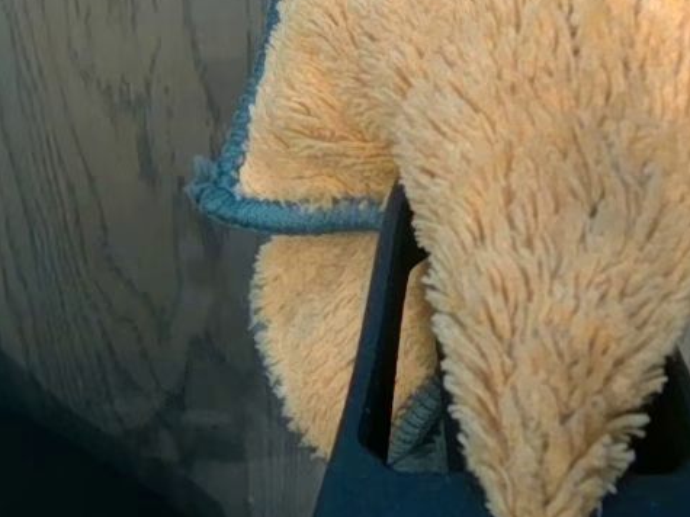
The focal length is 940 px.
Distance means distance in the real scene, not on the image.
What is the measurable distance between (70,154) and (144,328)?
0.108 m

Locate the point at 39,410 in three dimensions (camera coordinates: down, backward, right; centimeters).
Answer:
(9.0, -57.8, -18.2)

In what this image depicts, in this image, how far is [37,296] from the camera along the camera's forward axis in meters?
0.542

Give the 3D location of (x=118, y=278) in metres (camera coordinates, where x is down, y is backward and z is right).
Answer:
(0.010, -0.529, -0.125)

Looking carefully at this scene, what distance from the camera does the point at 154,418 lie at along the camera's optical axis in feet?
1.864

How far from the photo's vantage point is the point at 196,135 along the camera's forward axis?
0.484 m

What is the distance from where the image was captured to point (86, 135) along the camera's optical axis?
492mm

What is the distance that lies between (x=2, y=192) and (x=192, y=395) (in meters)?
0.156

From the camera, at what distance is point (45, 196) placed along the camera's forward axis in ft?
1.678

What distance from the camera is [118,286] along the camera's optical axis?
532 millimetres

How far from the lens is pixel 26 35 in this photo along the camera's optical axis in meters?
0.471

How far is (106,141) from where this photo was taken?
1.614ft

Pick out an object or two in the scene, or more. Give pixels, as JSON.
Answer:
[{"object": "orange cloth", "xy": [621, 7]}]
